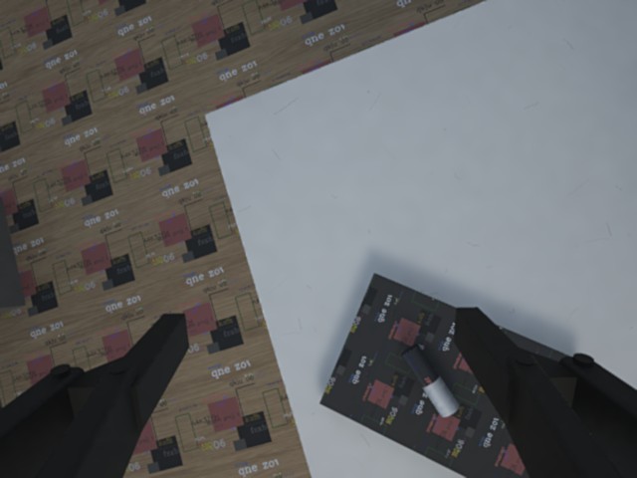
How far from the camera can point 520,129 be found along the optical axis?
0.43m

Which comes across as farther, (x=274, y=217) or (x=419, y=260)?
(x=274, y=217)

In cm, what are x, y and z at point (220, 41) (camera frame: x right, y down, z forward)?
(-30.6, -61.7, 125.4)

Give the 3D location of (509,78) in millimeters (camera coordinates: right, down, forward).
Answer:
(207, -174, 435)

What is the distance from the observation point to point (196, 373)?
1196mm

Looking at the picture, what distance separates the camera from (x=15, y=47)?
1392 mm

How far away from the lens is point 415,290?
0.44 metres

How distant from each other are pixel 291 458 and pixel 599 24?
3.813 feet

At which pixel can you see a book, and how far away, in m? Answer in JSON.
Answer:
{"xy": [399, 398], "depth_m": 0.416}

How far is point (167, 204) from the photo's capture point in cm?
124.9

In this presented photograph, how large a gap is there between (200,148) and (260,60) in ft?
1.07

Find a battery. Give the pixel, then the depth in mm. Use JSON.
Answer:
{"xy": [430, 380], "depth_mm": 392}

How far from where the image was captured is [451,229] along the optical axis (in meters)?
0.44

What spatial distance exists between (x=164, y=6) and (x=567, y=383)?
1.54 metres

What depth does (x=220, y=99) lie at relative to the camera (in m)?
1.24

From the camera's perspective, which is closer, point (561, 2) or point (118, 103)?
point (561, 2)

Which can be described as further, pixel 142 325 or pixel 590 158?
pixel 142 325

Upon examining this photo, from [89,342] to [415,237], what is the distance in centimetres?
121.5

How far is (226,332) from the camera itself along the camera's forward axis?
1188 mm
